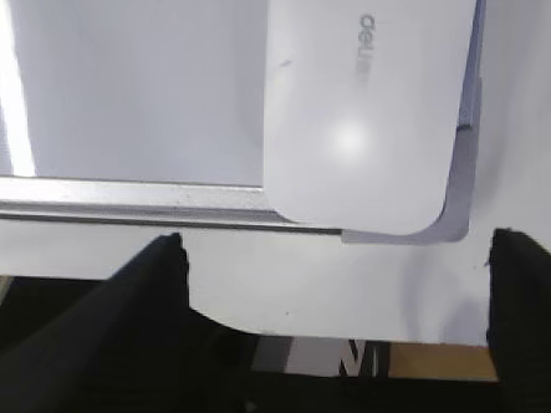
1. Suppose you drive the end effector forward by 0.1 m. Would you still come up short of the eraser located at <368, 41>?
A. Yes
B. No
B.
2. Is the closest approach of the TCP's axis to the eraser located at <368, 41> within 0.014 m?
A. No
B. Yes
A.
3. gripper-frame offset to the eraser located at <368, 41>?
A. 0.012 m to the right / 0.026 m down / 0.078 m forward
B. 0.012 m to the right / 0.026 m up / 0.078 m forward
B.
